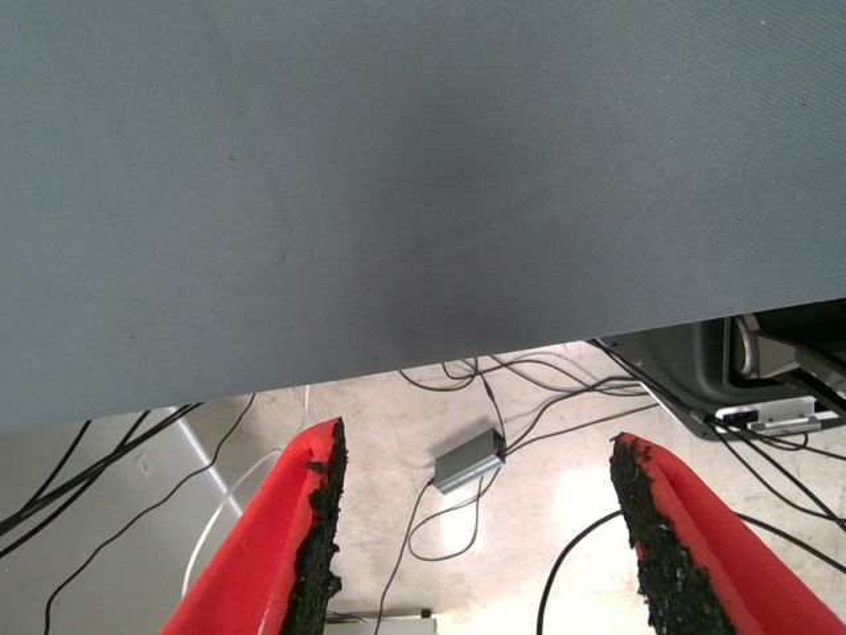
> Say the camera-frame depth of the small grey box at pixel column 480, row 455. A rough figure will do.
approx. 147 cm
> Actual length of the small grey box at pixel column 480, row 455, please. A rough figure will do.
approx. 23 cm
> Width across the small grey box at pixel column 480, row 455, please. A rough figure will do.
approx. 10 cm
